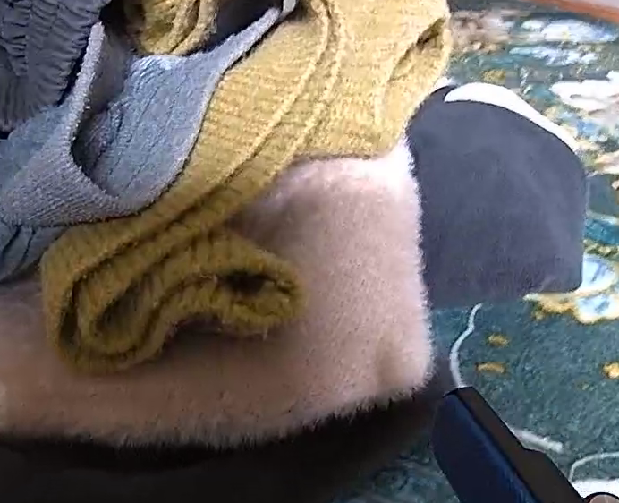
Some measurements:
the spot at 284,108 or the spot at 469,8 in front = the spot at 284,108
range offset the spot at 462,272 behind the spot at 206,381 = 0.061m
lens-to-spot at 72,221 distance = 0.167m
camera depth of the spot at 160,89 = 0.200m
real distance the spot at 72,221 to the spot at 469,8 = 1.153m
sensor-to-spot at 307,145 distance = 0.182m
